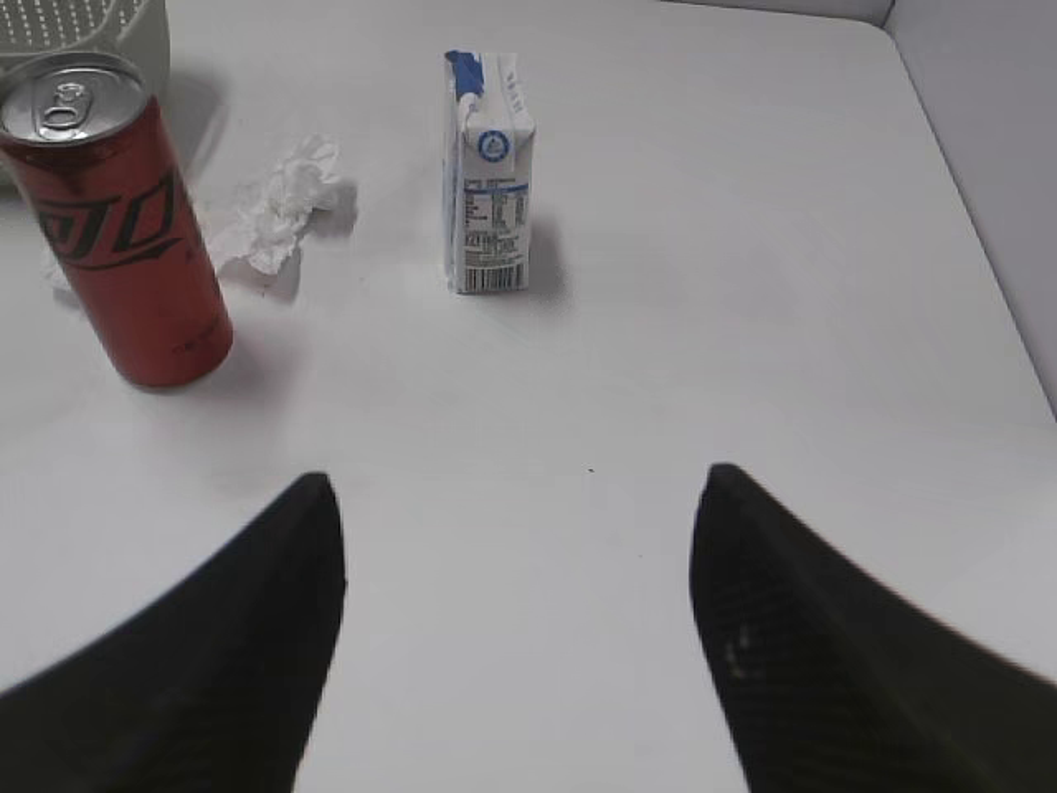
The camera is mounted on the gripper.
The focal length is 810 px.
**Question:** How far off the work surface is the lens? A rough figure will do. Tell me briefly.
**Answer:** It's 32 centimetres up.

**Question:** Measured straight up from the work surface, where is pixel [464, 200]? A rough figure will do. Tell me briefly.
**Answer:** Its height is 7 centimetres.

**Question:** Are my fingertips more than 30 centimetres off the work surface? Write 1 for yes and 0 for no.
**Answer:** 0

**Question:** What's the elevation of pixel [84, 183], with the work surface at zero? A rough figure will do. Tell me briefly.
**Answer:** It's 12 centimetres up.

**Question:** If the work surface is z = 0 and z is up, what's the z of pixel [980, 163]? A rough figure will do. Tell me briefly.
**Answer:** It's 2 centimetres up.

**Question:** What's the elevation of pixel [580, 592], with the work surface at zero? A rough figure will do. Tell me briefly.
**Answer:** Its height is 0 centimetres.

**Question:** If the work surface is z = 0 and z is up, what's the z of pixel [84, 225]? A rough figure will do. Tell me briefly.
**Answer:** Its height is 10 centimetres.

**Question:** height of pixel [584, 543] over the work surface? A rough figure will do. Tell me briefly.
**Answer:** Its height is 0 centimetres.

